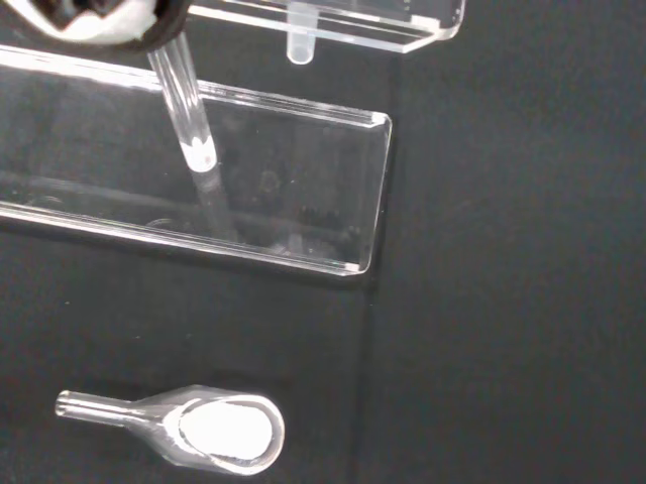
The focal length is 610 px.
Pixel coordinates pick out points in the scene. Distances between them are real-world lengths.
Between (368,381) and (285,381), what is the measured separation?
42 mm

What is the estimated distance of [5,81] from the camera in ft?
1.142

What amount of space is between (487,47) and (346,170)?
0.122 metres

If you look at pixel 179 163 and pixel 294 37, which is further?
pixel 179 163

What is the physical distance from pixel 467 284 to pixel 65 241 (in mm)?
212

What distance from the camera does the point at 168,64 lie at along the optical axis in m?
0.243

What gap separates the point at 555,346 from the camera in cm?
32.1

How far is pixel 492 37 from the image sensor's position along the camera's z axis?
1.250ft

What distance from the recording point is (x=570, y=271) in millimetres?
335

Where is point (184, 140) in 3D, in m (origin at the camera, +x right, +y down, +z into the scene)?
(-0.069, -0.050, 0.301)

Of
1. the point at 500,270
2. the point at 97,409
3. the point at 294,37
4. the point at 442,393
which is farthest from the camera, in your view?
the point at 500,270

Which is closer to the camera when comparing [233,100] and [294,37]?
[294,37]

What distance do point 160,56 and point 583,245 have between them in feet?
0.787

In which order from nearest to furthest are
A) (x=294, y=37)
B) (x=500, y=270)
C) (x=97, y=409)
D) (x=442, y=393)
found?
(x=294, y=37)
(x=97, y=409)
(x=442, y=393)
(x=500, y=270)

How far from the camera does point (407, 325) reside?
12.57 inches

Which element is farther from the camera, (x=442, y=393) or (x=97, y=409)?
(x=442, y=393)

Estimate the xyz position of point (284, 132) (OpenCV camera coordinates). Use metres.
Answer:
(-0.024, -0.063, 0.348)

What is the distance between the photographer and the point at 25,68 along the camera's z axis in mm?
352

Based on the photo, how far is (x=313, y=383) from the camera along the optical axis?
1.006 ft

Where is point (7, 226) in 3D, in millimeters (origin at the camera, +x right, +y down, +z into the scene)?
(-165, -9, 323)

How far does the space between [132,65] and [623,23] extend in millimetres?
301

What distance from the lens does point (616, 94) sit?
37.3cm

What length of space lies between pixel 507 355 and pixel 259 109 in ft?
0.625
